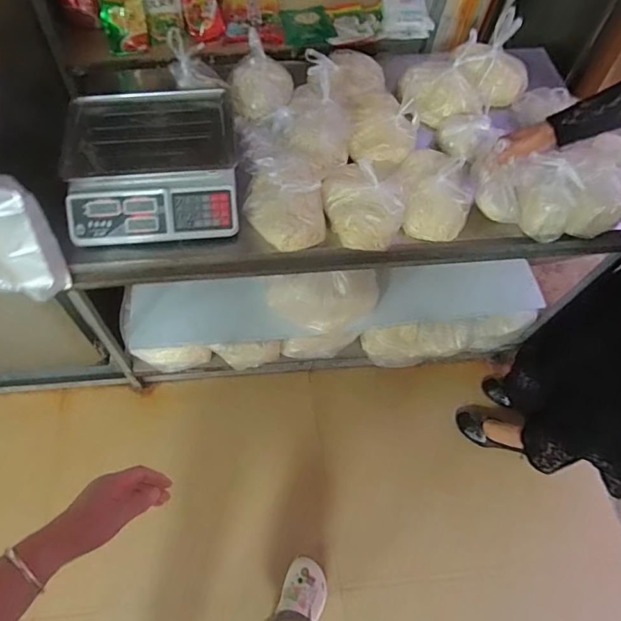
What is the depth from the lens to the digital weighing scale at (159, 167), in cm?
93.8
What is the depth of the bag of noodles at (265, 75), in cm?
103.9
